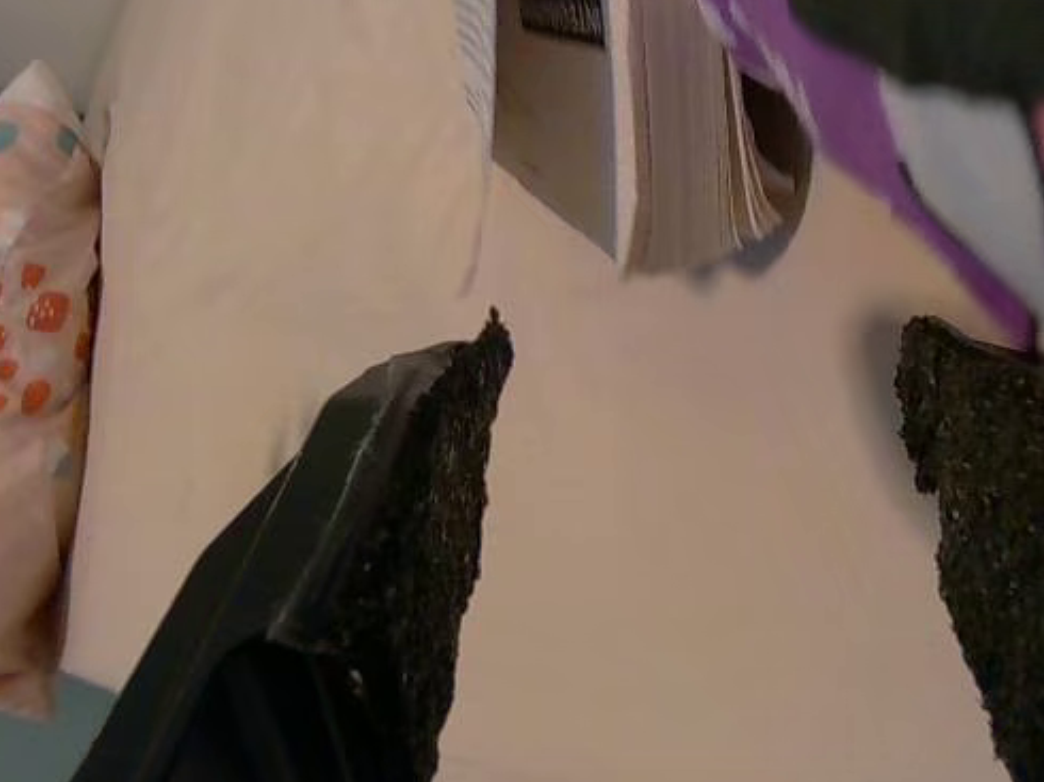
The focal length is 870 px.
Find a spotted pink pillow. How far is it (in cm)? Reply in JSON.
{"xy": [13, 405], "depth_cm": 84.1}
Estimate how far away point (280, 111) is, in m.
0.453
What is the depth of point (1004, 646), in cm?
7.8
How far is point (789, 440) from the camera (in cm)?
14.4
